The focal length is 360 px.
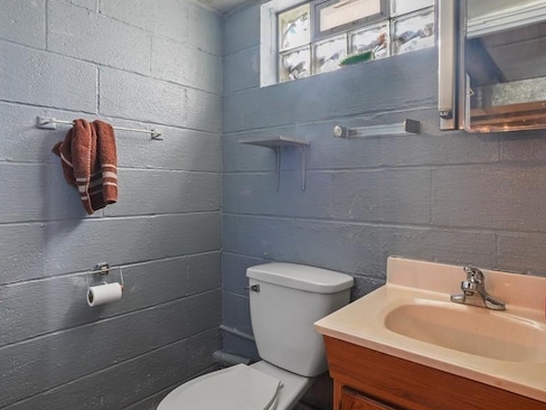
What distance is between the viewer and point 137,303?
1754 mm

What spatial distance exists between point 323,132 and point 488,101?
2.21 ft

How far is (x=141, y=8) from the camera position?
1.69m

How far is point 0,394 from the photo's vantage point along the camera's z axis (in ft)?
4.59

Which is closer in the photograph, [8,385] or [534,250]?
[534,250]

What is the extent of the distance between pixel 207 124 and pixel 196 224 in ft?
1.78

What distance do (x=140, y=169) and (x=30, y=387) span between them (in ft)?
3.07

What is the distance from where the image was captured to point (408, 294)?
1306mm

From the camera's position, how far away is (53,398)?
5.00 ft

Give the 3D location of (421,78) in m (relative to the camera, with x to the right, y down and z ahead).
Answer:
(0.57, -0.48, 1.32)

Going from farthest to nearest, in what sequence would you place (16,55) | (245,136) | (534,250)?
1. (245,136)
2. (16,55)
3. (534,250)

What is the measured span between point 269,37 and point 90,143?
3.43 feet

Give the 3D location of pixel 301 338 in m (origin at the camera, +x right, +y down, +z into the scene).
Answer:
(0.12, 0.54, 1.49)

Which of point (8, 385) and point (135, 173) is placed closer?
point (8, 385)

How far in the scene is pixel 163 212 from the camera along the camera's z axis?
1.82 meters

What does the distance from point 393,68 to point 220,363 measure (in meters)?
1.74

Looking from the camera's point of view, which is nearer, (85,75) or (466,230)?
(466,230)

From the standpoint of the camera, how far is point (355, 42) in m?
1.65

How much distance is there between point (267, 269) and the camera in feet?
5.41

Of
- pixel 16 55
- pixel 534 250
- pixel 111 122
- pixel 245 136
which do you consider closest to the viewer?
pixel 534 250

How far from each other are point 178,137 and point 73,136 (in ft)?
1.70

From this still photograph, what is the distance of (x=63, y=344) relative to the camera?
1.54 meters

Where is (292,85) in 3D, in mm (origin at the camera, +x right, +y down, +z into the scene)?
(97, -577, 1717)
